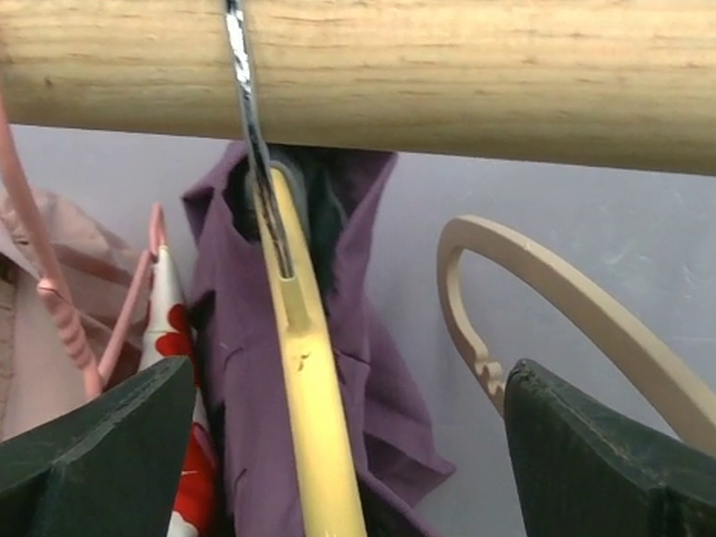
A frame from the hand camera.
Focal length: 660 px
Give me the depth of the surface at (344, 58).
10.1 centimeters.

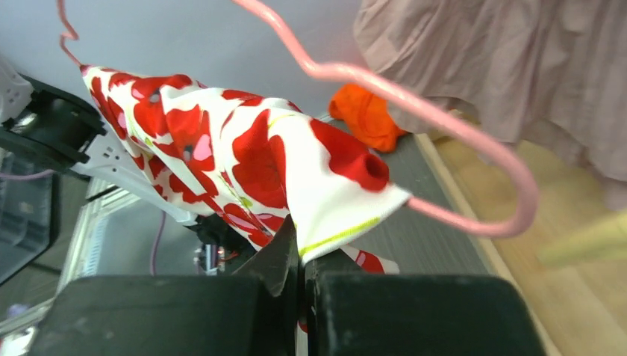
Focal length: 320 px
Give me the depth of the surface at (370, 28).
36.9 centimeters.

